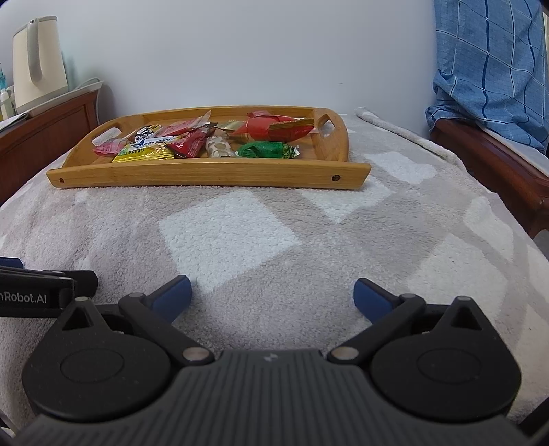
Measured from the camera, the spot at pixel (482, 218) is 21.1 cm away.
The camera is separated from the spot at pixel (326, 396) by 4.2 cm.
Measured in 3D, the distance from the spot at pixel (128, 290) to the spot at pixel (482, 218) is 33.7 cm.
